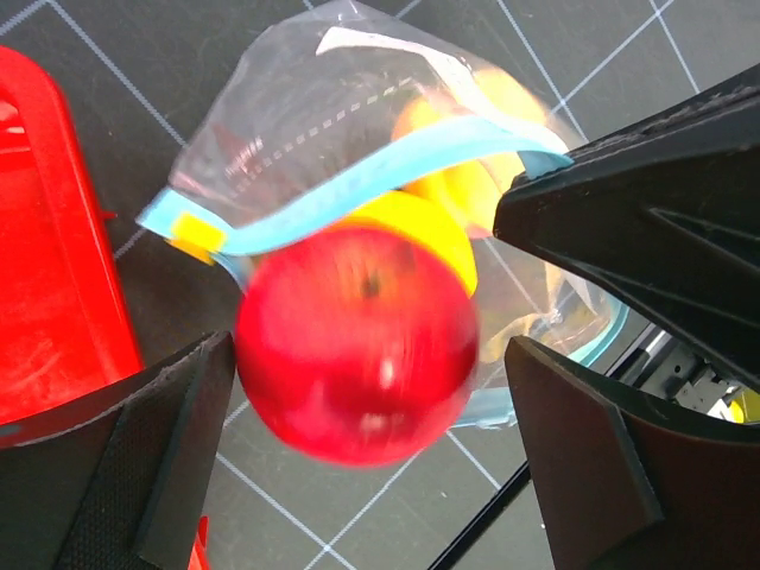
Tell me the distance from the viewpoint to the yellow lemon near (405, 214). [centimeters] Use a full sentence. The distance from the camera to the yellow lemon near (405, 214) is 15.7 cm.
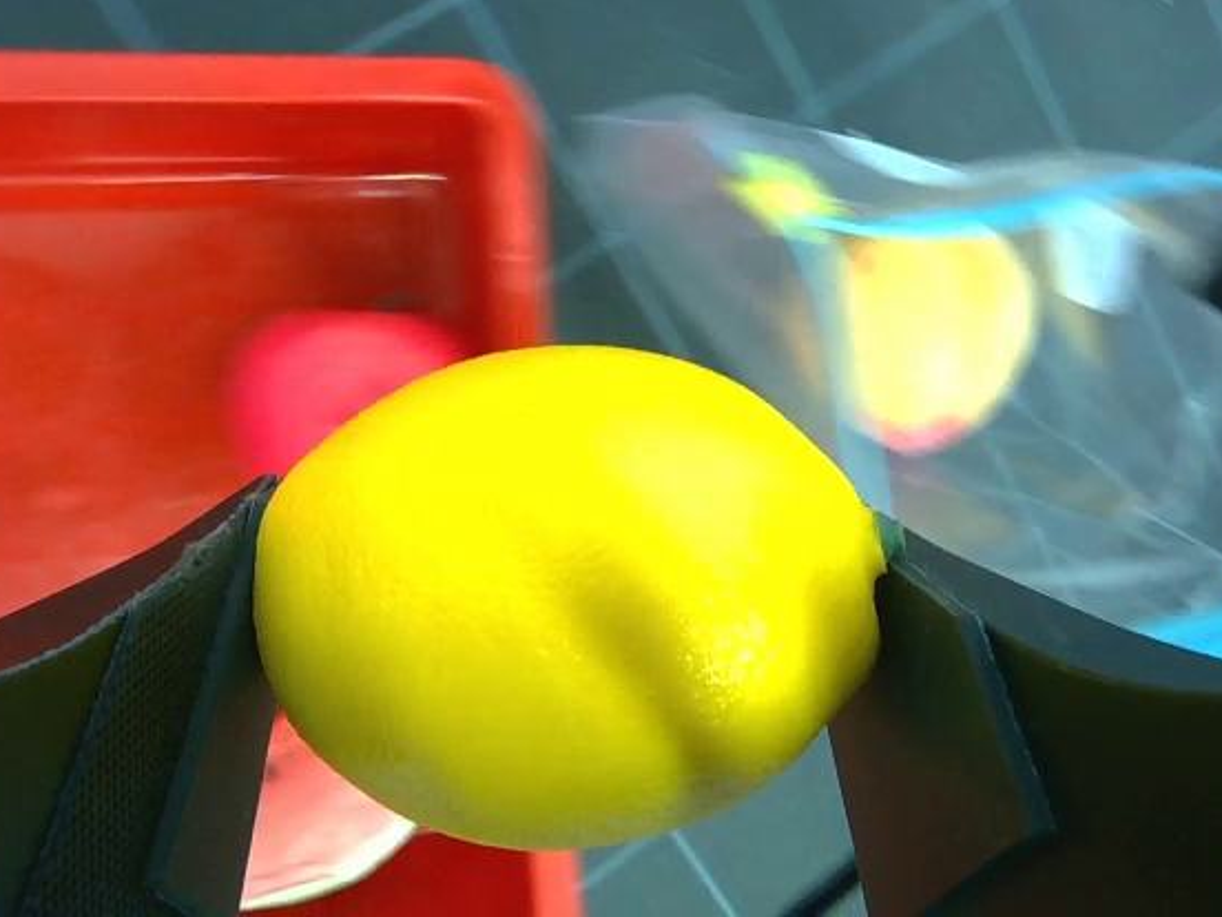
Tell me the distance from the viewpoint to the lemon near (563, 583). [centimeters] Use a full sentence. The distance from the camera to the lemon near (563, 583) is 9.7 cm.
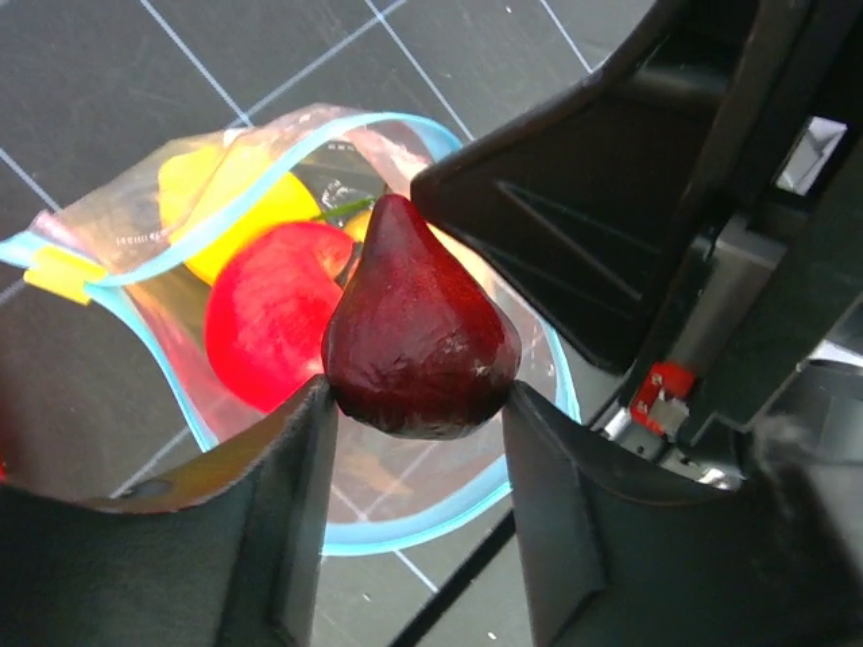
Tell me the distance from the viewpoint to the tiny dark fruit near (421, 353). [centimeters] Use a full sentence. The distance from the camera to the tiny dark fruit near (421, 353) is 12.1 cm.
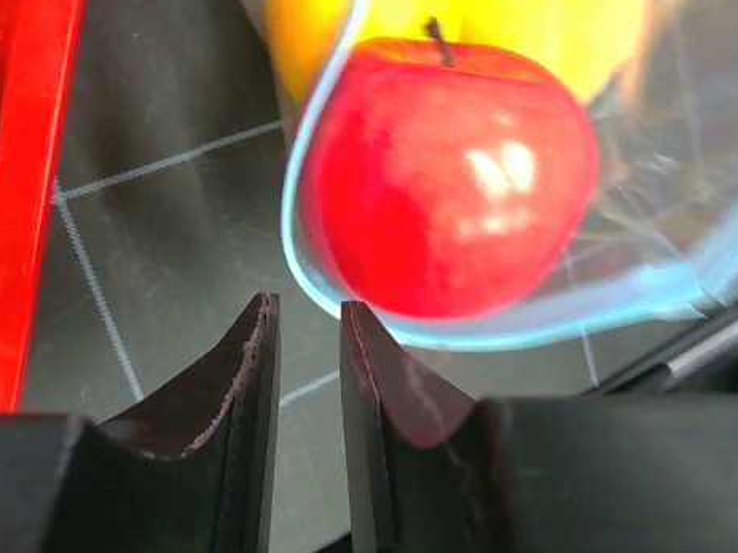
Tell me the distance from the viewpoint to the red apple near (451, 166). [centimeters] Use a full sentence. The distance from the camera to the red apple near (451, 166) is 13.6 cm.
